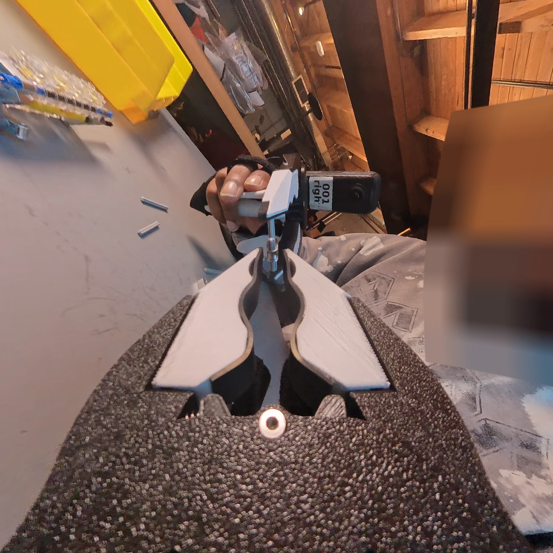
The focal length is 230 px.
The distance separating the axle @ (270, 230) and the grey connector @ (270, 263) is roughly 1 in.
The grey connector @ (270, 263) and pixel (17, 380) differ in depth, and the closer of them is pixel (17, 380).
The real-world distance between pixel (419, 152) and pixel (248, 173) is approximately 202 in.
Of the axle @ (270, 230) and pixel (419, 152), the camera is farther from pixel (419, 152).
